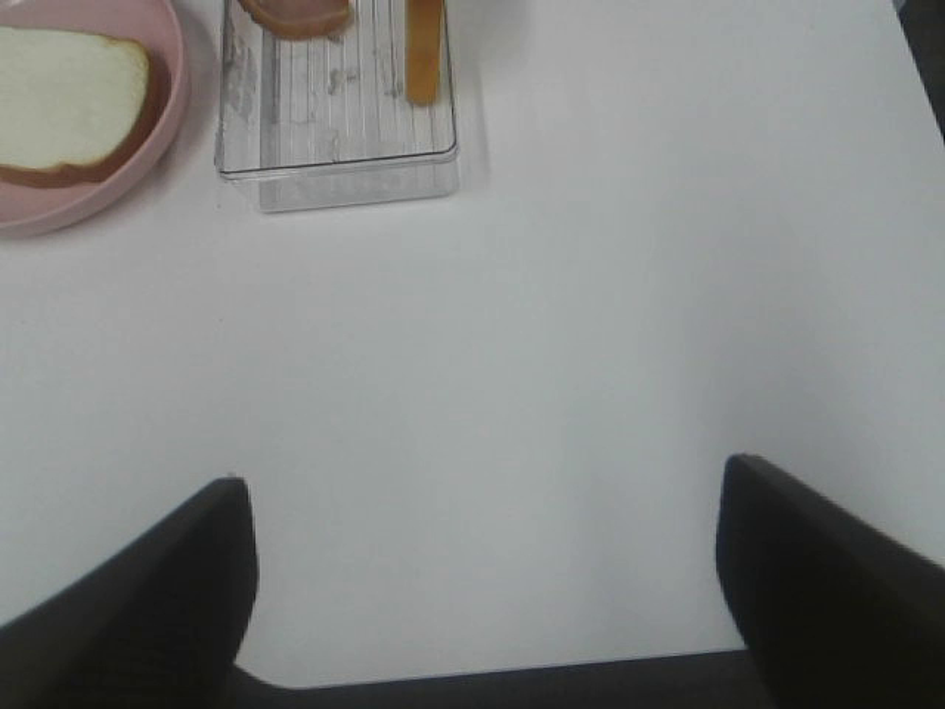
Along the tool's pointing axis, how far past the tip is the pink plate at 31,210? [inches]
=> Approximately 13.5 inches.
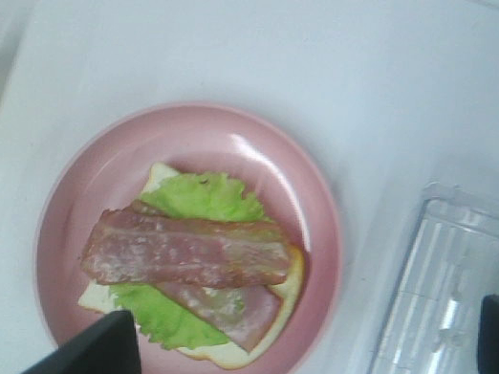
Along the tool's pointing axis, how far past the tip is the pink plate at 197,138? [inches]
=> Approximately 9.4 inches.
